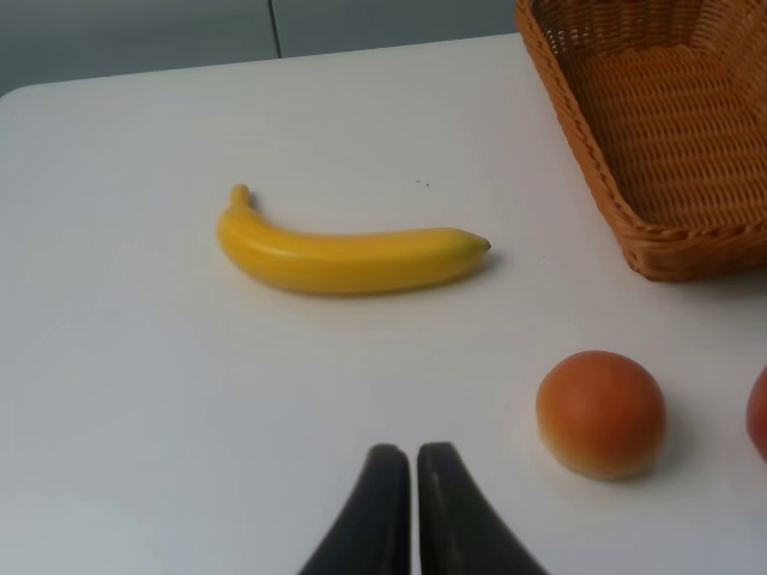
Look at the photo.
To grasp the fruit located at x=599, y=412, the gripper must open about 65 millimetres.
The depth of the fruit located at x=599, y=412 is 369 millimetres.
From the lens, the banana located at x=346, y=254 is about 456 millimetres away.
